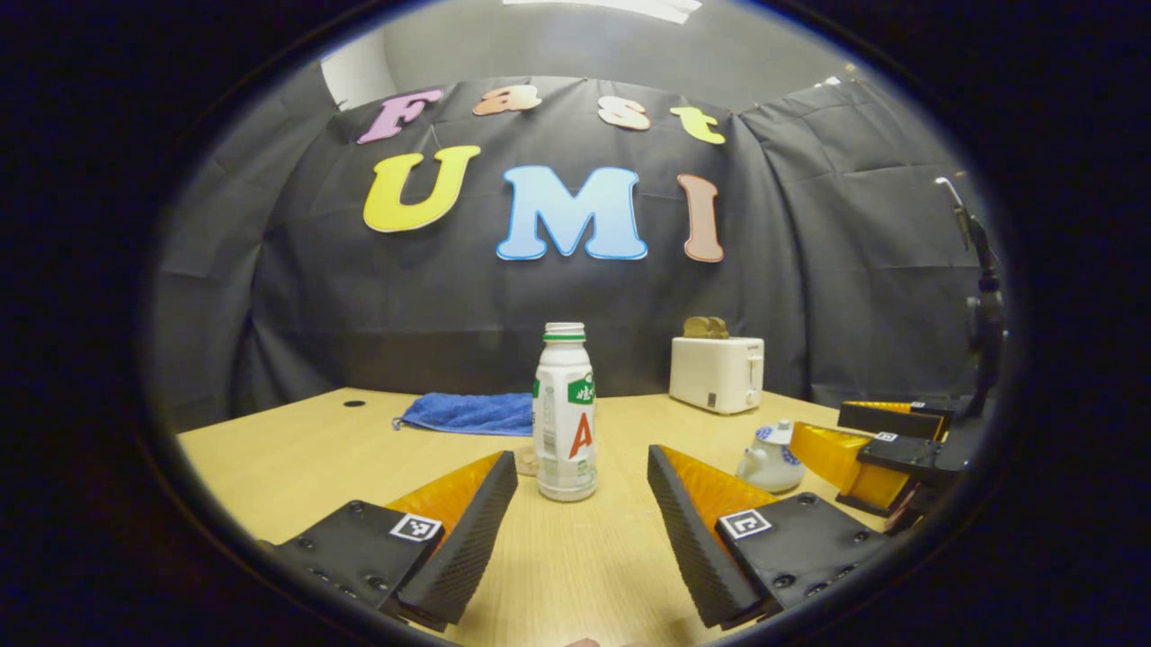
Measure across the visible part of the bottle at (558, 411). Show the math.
Real size ≈ 5.9 cm
Edges: (533, 412), (594, 410)
Apparent size = sqrt((594 - 533)^2 + (412 - 410)^2) = 61 px
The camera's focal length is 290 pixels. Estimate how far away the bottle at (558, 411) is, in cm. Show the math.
Distance = focal length * real size / apparent size = 290 * 5.9 / 61 = 28.0 cm
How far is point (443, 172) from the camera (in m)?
0.592
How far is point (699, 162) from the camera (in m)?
0.718
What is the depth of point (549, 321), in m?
0.644
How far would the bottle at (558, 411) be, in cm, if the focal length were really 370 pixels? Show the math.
Distance = focal length * real size / apparent size = 370 * 5.9 / 61 = 35.8 cm
